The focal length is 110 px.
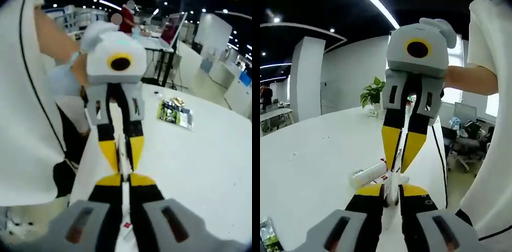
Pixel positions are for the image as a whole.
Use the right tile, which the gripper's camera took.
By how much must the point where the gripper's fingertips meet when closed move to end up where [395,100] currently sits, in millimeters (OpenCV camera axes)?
(10, -89, 9)

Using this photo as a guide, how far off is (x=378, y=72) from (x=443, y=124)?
184.9 cm

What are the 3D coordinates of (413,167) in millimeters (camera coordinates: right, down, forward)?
(100, 147, 369)

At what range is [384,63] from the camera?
2315mm

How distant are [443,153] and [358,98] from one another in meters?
2.657

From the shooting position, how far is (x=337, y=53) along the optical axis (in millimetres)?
2684

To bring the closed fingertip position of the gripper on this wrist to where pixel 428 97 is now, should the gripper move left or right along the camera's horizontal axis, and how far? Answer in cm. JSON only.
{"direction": "right", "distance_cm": 5.3}

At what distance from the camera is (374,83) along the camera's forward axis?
3.513 ft

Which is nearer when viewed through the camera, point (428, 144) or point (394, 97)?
point (394, 97)

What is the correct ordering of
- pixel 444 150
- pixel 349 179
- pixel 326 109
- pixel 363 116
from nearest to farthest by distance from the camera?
pixel 349 179, pixel 444 150, pixel 363 116, pixel 326 109

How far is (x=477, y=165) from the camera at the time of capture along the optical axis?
1384 millimetres

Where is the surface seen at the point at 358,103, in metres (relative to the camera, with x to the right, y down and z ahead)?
(-0.732, -0.599, 2.799)

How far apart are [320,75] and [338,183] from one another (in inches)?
113.21

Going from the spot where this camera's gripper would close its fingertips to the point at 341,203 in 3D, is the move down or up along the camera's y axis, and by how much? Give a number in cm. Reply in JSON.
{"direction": "down", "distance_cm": 12.8}

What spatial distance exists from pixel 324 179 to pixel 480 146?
6.141 feet

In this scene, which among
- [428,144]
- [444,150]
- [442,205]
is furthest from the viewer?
[428,144]

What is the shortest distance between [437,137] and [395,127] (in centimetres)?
60.0

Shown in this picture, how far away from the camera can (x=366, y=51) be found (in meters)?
2.372

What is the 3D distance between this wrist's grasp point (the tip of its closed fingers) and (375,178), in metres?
0.202

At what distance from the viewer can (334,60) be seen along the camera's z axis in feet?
9.072

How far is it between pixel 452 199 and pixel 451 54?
2677 mm

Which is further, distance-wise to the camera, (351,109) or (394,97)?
(351,109)

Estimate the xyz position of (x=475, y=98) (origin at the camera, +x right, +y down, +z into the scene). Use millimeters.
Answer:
(1890, -628, 1743)

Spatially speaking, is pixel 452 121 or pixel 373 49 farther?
pixel 373 49

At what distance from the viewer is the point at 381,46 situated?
2.221 metres

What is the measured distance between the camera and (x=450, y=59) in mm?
1794

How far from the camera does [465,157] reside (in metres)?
1.385
